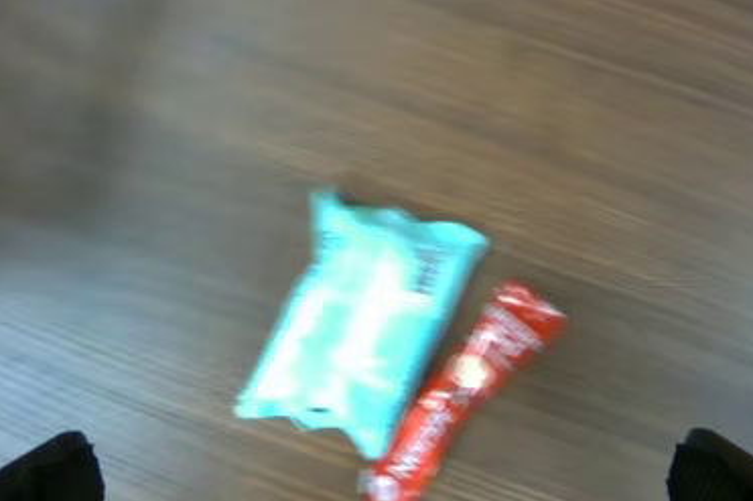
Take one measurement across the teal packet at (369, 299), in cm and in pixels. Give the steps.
Real size ≈ 12.0 cm
Edge pixels: (323, 426), (402, 211)
Size in the image = √((402 − 323)² + (426 − 211)²) = 229 px
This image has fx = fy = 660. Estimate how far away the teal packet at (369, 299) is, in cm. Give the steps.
Depth = focal length × real size / size in the image = 660 × 12.0 / 229 = 34.6 cm
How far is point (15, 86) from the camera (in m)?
0.333
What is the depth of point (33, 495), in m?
0.078
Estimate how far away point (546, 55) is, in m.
0.328
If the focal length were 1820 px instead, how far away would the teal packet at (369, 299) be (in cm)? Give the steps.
Depth = focal length × real size / size in the image = 1820 × 12.0 / 229 = 95.4 cm
